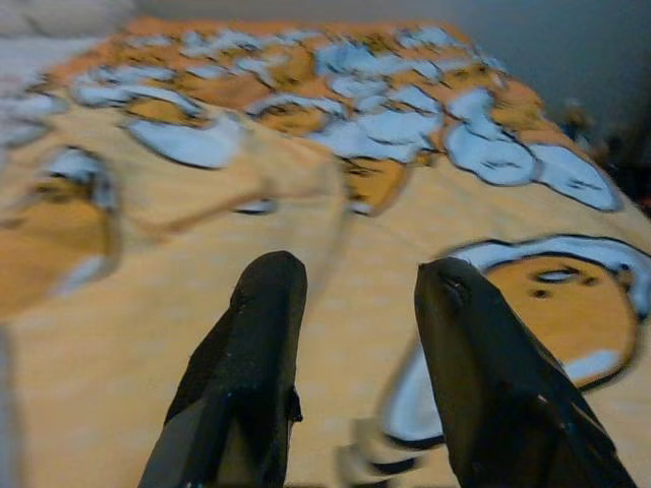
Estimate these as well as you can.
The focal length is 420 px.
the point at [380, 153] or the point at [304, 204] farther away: the point at [380, 153]
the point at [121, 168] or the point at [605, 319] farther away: the point at [121, 168]
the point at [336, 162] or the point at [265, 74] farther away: the point at [265, 74]
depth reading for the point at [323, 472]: 0.23 metres
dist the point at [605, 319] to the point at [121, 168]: 0.40 metres
